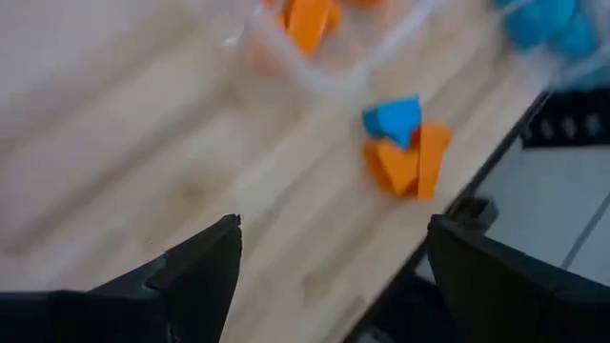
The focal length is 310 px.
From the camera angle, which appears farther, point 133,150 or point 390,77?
point 390,77

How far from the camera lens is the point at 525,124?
505mm

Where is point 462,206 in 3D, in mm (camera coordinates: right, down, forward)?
(213, 44, 422)

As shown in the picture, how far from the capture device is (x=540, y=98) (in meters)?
0.518

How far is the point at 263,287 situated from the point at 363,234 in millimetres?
135

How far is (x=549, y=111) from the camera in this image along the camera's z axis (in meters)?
0.669

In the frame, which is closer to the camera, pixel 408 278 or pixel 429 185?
pixel 429 185

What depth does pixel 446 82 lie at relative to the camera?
1.415 ft

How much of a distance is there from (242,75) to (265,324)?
0.875 ft

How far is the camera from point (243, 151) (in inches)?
12.60

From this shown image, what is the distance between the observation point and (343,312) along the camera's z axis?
374 millimetres

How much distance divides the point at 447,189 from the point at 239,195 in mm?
294

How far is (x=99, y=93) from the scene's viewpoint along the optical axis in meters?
0.267

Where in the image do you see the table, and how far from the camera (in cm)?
[334,229], 36.5 cm

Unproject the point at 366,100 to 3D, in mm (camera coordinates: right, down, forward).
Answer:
(72, -91, 379)

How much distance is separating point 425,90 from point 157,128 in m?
0.333

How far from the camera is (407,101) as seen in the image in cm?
36.5

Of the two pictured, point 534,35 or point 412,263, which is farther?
point 534,35
